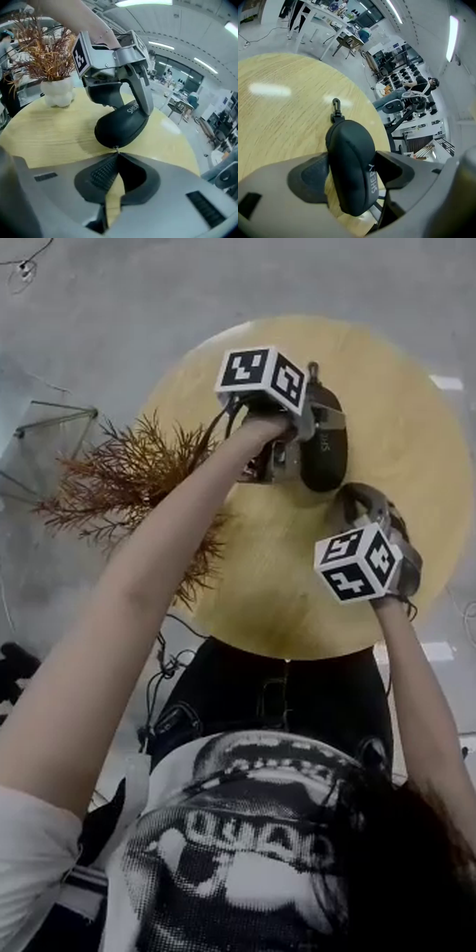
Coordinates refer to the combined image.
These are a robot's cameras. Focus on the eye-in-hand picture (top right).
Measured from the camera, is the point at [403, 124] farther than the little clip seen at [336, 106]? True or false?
true

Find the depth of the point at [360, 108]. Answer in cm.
19.5 cm

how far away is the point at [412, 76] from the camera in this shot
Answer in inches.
79.9 in

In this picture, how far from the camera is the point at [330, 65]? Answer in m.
1.159 m

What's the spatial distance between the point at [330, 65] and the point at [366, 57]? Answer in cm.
321.0 cm

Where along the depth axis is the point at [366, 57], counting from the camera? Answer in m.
3.115 m

